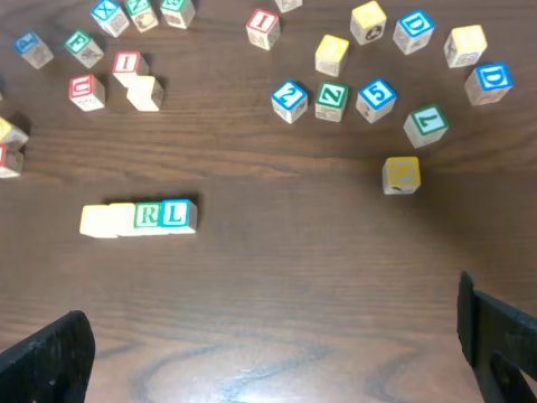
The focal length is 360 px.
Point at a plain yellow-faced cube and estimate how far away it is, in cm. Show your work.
Position in the image: (97, 225)
Edges: (98, 205), (98, 237)
Size in the image = 237 − 205 = 32 px
Physical size ≈ 3.5 cm
Distance = focal length × physical size ÷ size in the image = 360 × 3.5 ÷ 32 = 39.4 cm
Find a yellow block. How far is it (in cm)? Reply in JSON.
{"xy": [369, 18], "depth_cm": 41.8}
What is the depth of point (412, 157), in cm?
36.5
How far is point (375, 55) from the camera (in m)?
0.44
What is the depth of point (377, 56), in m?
0.44
